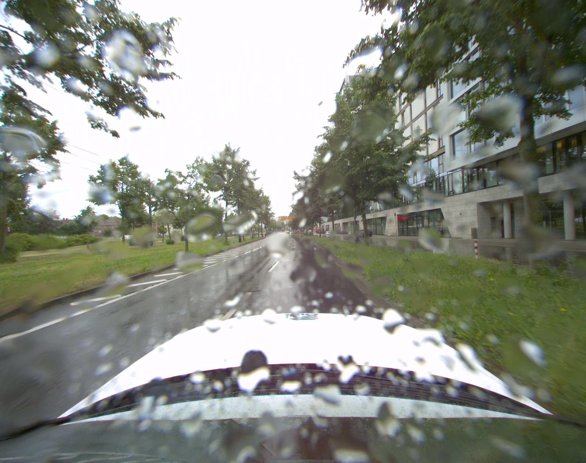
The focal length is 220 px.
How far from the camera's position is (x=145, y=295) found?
5831mm

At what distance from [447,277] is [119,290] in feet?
28.9

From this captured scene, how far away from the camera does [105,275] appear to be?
7.85 metres

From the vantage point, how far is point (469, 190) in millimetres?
22207

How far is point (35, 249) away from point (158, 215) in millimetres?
19974

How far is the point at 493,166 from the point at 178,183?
26016mm

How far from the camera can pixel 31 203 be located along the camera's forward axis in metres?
25.5

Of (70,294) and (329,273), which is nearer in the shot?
(70,294)

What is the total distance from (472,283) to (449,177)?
82.4 feet

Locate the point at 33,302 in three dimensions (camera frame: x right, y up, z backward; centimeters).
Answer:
(-563, -152, -467)

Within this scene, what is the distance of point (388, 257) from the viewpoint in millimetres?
9168

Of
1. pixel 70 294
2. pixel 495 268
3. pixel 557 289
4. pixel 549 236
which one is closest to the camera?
pixel 557 289

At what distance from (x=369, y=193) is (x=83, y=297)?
12720mm

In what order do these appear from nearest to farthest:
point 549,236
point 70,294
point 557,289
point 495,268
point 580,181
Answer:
point 557,289
point 70,294
point 495,268
point 580,181
point 549,236

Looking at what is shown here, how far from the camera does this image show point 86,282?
22.4ft

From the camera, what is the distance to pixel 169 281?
7.14m

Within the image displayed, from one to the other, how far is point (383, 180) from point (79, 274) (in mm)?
14163

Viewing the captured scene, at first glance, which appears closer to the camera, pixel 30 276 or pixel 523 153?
pixel 523 153

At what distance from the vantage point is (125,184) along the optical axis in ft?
73.6

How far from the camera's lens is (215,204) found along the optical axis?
2116 inches

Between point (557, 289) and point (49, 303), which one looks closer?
point (557, 289)

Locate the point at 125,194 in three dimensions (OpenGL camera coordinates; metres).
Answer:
(-19.29, 3.99, -24.64)

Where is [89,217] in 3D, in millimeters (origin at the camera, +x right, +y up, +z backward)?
(-31268, 1871, -33025)
